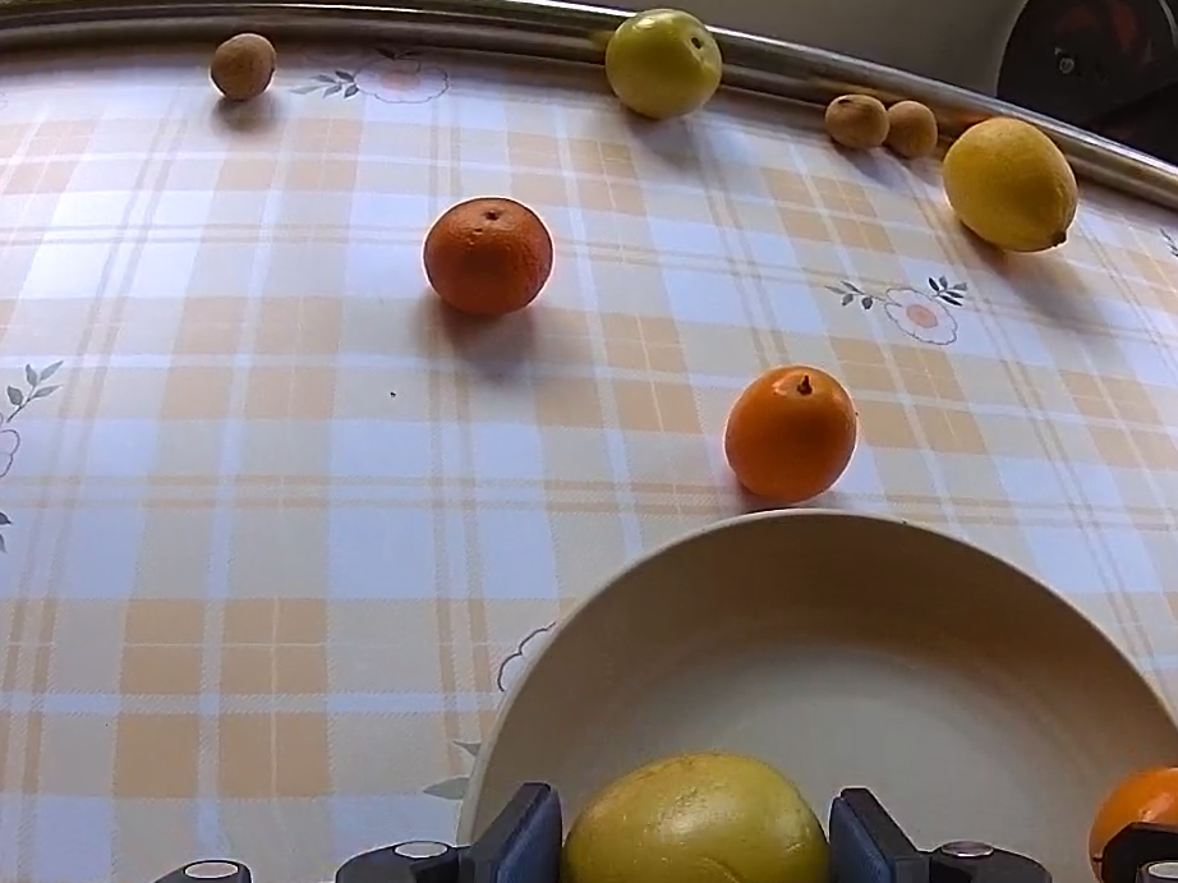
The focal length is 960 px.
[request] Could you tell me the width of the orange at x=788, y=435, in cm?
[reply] I'd put it at 3.7cm.
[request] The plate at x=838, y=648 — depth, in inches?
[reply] Looks like 9.5in.
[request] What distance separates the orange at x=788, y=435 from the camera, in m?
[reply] The camera is 0.246m from the orange at x=788, y=435.
